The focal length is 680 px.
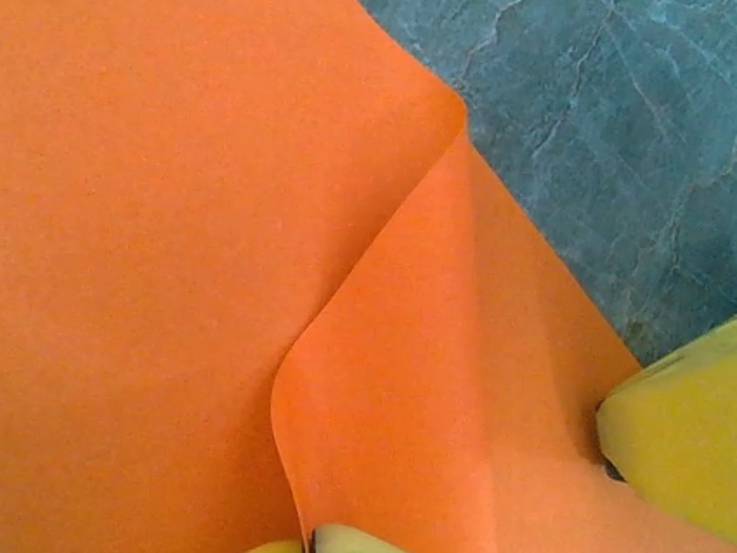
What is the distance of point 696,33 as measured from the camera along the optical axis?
0.15 meters

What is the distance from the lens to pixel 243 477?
3.59 inches

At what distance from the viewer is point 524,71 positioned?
0.13 metres

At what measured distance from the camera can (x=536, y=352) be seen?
11.7cm

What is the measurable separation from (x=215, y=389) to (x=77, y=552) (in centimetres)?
2.7

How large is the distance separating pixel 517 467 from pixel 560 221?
0.145ft

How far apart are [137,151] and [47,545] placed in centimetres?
5.2

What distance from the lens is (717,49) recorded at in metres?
0.15

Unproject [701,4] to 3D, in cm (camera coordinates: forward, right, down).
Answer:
(15.3, 7.0, -5.7)

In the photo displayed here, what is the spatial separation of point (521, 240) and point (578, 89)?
34 millimetres

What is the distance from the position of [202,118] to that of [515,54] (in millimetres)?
60

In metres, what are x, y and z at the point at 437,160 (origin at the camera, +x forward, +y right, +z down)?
(0.114, 0.011, -0.019)

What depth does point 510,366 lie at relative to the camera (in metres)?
0.11

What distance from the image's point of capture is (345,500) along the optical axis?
0.10 meters

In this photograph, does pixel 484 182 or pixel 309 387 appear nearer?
pixel 309 387

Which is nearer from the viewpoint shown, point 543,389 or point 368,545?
point 368,545

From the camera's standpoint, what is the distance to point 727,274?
0.14 meters

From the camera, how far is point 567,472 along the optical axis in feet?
0.38

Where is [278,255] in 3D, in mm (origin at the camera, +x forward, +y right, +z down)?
(99, -13, -3)

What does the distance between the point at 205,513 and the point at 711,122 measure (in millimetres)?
128
